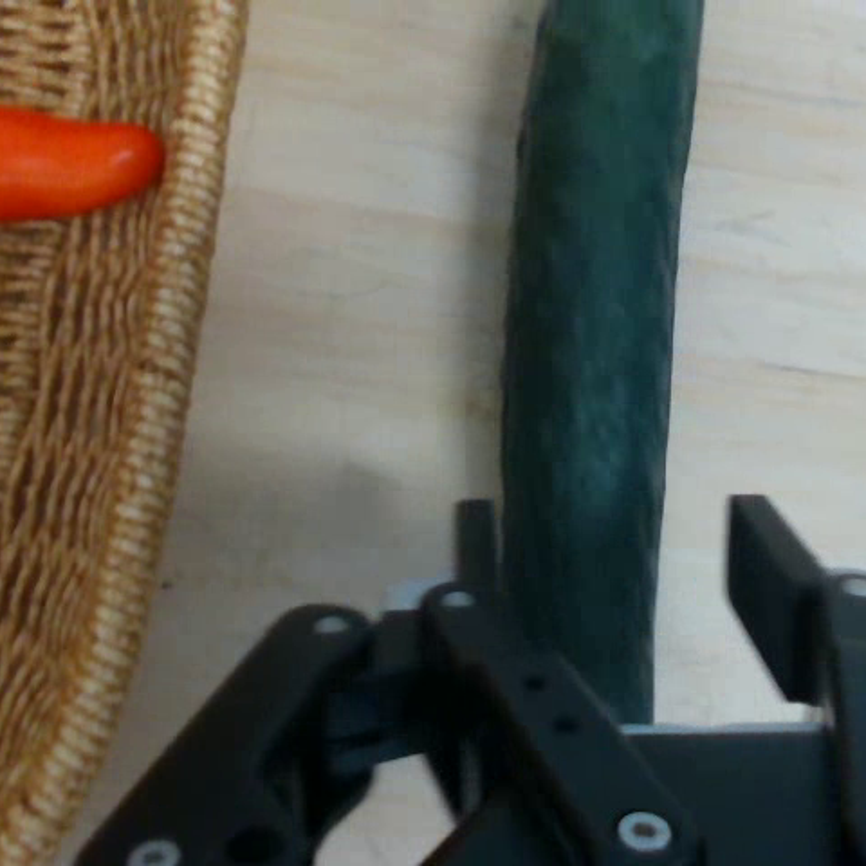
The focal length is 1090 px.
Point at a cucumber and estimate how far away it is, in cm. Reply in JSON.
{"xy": [603, 152], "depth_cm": 23.4}
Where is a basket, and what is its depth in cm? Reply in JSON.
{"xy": [29, 350], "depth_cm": 25.2}
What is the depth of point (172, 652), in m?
0.253
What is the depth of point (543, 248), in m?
0.235
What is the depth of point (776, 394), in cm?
27.3
